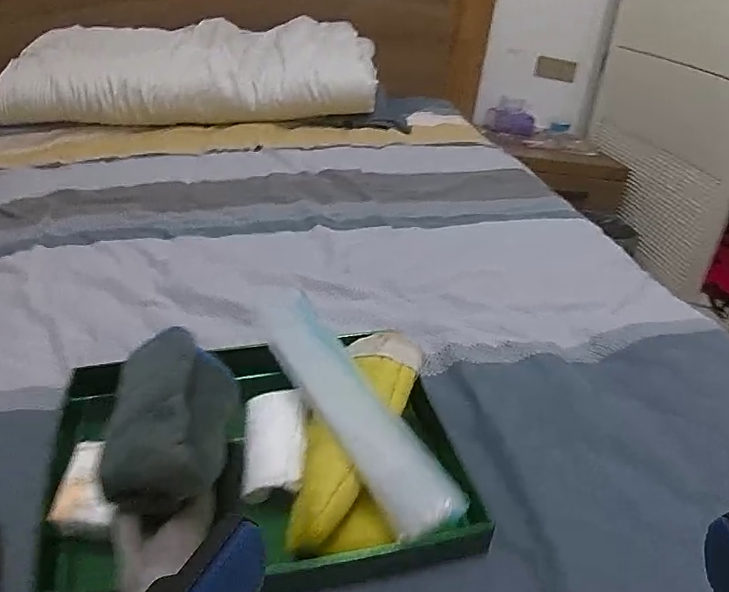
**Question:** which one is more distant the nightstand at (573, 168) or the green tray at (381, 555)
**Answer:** the nightstand

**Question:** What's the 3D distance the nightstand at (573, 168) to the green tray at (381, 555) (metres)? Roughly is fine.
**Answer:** approx. 1.51 metres

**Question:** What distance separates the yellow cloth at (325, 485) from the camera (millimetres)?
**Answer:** approx. 345 millimetres

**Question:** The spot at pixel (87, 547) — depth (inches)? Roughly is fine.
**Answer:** approx. 12 inches

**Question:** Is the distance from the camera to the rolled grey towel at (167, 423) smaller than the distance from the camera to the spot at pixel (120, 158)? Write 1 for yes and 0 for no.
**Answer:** 1

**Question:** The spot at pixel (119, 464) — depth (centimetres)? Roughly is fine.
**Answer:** approx. 29 centimetres

